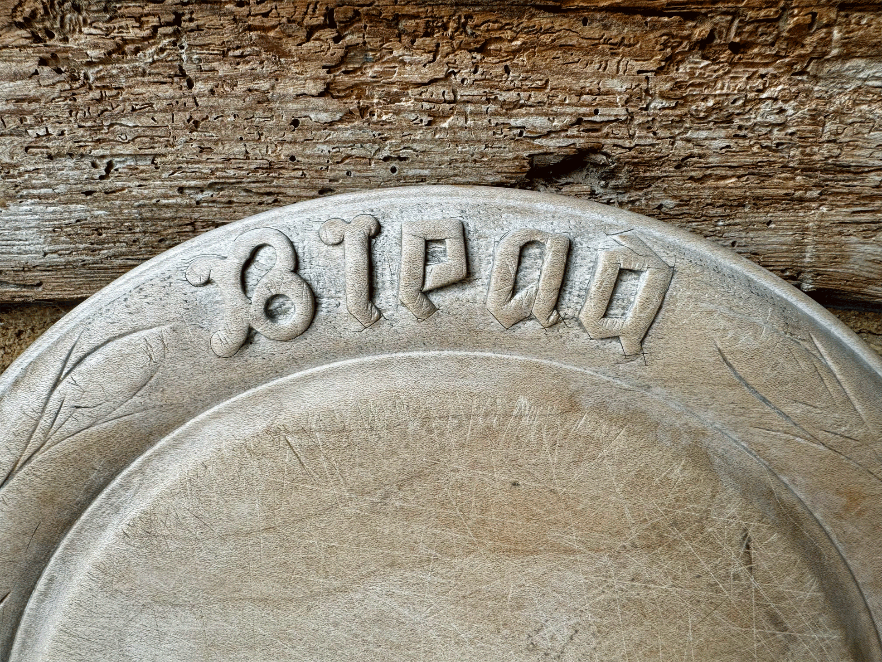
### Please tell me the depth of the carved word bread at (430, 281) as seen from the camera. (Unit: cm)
20.4cm

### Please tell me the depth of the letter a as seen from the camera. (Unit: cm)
20.4cm

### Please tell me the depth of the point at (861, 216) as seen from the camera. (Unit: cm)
23.5cm

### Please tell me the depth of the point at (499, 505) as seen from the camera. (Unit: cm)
20.6cm

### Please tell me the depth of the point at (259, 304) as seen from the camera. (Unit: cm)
20.4cm

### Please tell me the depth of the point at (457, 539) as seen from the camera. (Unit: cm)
20.7cm

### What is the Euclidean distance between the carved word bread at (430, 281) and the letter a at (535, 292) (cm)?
2.5cm

